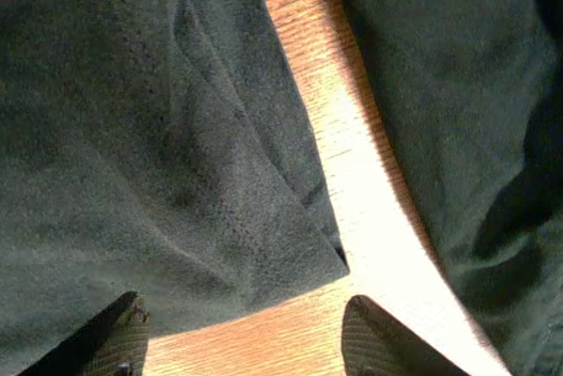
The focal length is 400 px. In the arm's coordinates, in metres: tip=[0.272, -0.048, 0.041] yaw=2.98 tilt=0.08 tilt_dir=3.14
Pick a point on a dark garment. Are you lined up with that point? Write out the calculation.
Dark garment: at (498, 27)
Spot straight below the gripper: (234, 216)
Error right in the picture ≈ 0.066 m
Error up in the picture ≈ 0.062 m
Picture right, in the arm's axes = (cos(yaw), sin(yaw)) = (cos(2.98), sin(2.98)) = (-0.987, 0.161)
Picture up, in the arm's axes = (-sin(yaw), cos(yaw)) = (-0.161, -0.987)
Move = error right · picture right + error up · picture up = 0.066 · (-0.987, 0.161) + 0.062 · (-0.161, -0.987) = (-0.075, -0.051) m
New position = tip + move = (0.272, -0.048) + (-0.075, -0.051) = (0.197, -0.099) m
Length of the move = √((-0.075)² + (-0.051)²) = 0.091 m
Lined up (within 0.02 m)? 0.091 ≥ 0.02, so no
